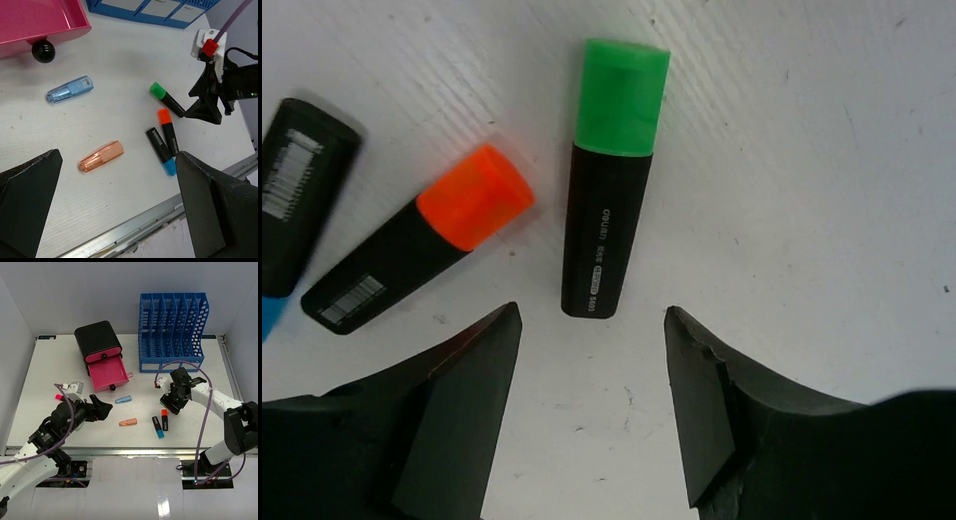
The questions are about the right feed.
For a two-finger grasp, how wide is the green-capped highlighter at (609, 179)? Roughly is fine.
3 cm
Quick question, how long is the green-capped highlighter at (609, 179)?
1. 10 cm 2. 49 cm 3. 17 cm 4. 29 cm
1
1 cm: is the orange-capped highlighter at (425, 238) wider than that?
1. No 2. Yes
2
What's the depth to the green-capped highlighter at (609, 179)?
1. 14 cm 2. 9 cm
1
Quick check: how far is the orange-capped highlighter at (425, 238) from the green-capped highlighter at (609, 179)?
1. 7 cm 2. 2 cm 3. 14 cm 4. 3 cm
1
